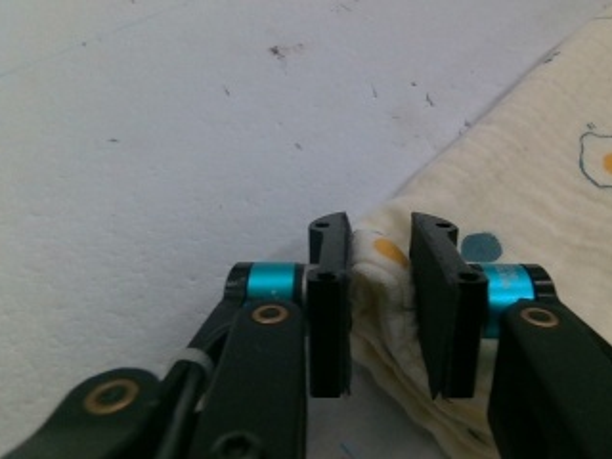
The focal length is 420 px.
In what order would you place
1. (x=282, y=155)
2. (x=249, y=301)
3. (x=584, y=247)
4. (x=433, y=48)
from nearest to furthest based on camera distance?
(x=249, y=301), (x=584, y=247), (x=282, y=155), (x=433, y=48)

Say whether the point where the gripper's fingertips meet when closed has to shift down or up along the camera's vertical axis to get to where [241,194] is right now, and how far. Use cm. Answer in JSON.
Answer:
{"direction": "up", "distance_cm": 1.8}

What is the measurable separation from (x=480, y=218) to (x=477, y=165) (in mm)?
21

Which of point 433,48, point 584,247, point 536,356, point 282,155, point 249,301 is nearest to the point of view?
point 536,356

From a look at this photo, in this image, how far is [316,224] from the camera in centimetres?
9.3

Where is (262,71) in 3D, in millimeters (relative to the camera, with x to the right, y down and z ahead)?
(-15, -56, 148)

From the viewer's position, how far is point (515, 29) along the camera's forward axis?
17.8 cm

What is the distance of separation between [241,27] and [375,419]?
0.464ft

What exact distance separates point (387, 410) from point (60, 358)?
0.077 metres

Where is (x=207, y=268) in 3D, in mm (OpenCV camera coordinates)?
(-26, 10, 113)

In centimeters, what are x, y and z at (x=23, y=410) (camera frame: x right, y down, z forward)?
(-6.0, 3.9, 9.4)

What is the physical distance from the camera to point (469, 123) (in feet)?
0.485

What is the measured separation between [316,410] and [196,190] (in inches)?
2.71

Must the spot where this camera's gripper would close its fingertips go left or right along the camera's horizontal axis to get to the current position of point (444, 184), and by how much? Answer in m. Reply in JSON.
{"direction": "right", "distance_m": 0.020}

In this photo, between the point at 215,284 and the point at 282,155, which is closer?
the point at 215,284

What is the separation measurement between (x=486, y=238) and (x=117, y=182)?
103 millimetres

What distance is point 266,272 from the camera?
0.082 metres

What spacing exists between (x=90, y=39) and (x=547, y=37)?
0.187 metres

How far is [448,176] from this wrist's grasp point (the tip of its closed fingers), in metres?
0.032

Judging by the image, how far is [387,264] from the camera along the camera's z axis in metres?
0.092

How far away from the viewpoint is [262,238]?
4.66 inches

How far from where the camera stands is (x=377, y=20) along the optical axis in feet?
0.556

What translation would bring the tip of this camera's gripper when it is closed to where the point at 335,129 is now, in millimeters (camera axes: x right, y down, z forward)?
(-9, -41, 27)

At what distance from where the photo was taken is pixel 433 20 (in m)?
0.174

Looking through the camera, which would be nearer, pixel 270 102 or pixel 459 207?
pixel 459 207

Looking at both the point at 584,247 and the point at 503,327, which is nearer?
the point at 503,327

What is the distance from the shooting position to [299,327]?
6.6 centimetres
